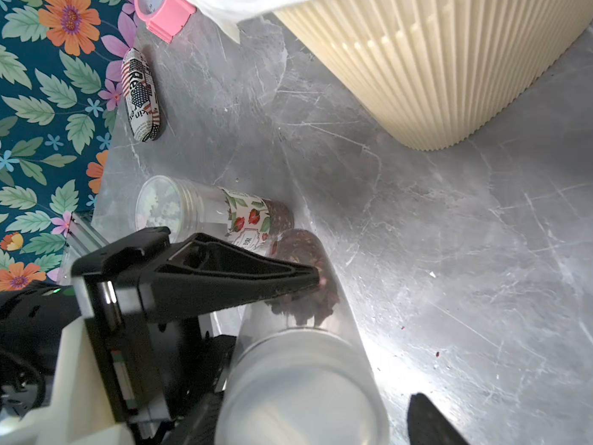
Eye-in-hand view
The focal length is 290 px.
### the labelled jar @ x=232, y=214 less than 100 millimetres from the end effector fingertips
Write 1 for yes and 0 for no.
0

